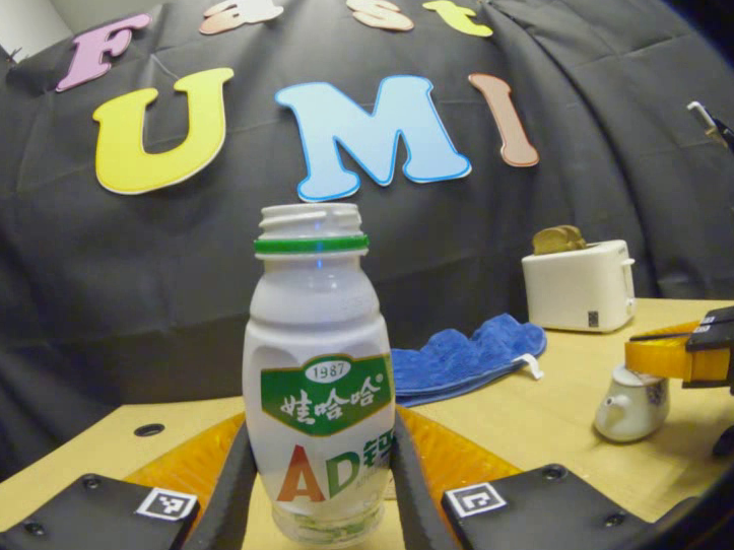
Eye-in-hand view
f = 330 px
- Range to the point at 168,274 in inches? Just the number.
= 21
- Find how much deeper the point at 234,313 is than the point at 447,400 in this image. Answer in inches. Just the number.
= 5
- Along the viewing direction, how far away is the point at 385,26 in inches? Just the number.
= 26
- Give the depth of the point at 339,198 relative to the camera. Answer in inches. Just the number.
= 24
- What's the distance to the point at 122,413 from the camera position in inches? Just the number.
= 18
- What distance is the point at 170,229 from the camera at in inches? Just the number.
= 21
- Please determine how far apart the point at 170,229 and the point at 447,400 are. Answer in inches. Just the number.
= 23
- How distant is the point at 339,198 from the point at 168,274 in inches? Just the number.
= 15
